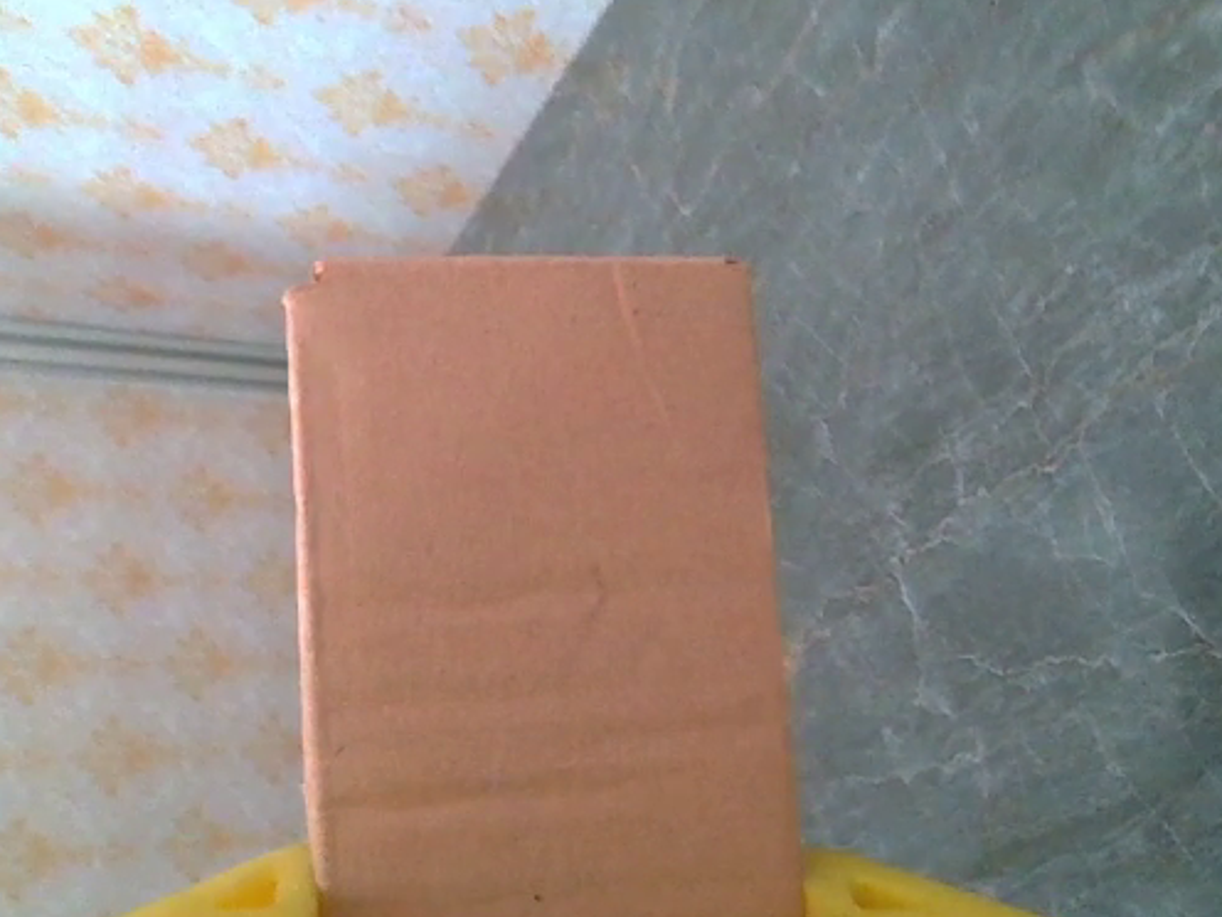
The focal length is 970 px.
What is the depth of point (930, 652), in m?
0.283
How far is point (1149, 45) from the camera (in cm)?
22.6
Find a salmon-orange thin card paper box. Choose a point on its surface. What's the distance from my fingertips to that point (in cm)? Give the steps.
Where the fingertips would meet: pixel (578, 891), depth ≈ 9.3 cm
Salmon-orange thin card paper box: pixel (555, 827), depth ≈ 8.3 cm
Ahead = object depth − fingertip depth = 8.3 − 9.3 = -1.0 cm
Right of the fingertips ≈ -0.2 cm
Down from the fingertips ≈ -0.9 cm
Total distance = √(ahead² + right² + down²) = √((-1.0)² + (-0.2)² + (-0.9)²) = 1.4 cm
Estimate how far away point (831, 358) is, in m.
0.326
